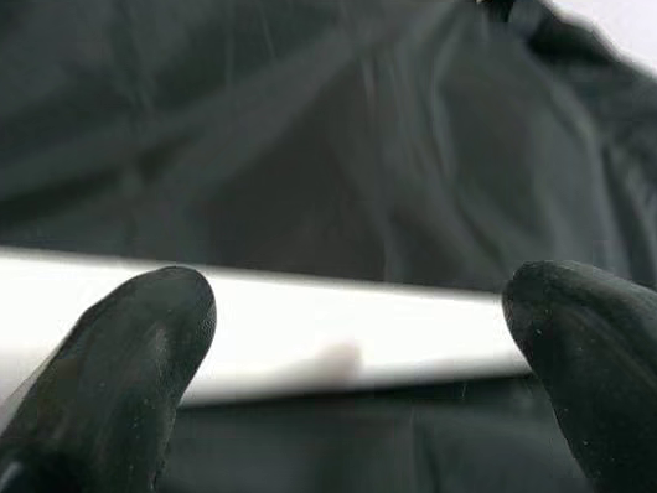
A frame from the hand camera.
Q1. is pixel <153, 290> behind pixel <251, 13> depth-wise
Yes or no?
A1. no

Q2. Which one is less deep in the scene, pixel <241, 108> or pixel <275, 357>?
A2. pixel <275, 357>

Q3. Out of pixel <422, 82> and pixel <524, 271>, which is closer in?
A3. pixel <524, 271>

